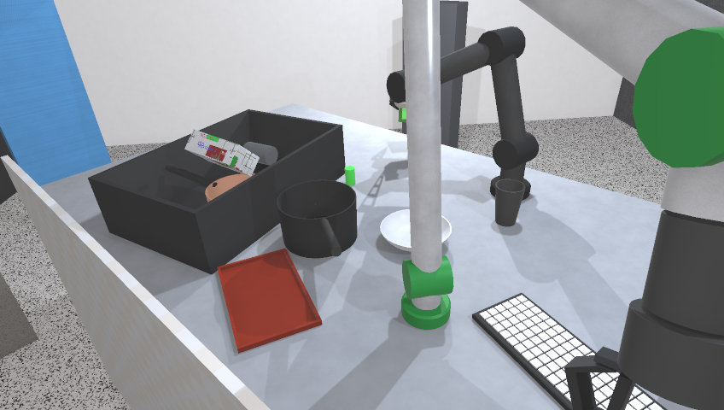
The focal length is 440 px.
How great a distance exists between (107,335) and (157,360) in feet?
1.86

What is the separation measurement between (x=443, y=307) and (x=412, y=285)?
0.322ft

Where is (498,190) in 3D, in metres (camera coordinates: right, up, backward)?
(0.348, 0.036, -1.125)

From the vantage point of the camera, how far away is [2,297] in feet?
6.56

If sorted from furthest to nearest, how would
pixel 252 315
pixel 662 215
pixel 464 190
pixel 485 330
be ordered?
pixel 464 190 → pixel 252 315 → pixel 485 330 → pixel 662 215

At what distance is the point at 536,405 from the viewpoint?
71.5 centimetres

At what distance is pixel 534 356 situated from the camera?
0.78 m

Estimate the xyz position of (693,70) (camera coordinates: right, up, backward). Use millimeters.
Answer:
(178, 72, -236)

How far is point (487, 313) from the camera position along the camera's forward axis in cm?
87.2

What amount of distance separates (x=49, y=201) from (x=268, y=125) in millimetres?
687

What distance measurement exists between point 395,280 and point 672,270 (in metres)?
0.76

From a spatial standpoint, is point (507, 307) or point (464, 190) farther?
point (464, 190)

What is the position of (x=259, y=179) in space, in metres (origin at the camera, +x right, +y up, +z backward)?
(-0.258, 0.064, -1.116)

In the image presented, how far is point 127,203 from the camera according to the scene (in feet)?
3.58

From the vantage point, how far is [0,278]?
1968 millimetres

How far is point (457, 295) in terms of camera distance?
94.7 centimetres

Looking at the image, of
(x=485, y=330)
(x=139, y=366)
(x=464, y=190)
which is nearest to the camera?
(x=485, y=330)

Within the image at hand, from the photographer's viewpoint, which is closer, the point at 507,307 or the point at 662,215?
the point at 662,215

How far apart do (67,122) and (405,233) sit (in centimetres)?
134.2

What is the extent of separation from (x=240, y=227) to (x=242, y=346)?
342 mm

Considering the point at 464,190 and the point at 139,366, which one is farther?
the point at 464,190

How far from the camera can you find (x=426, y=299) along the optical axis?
849mm

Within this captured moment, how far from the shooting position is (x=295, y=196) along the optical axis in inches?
46.62
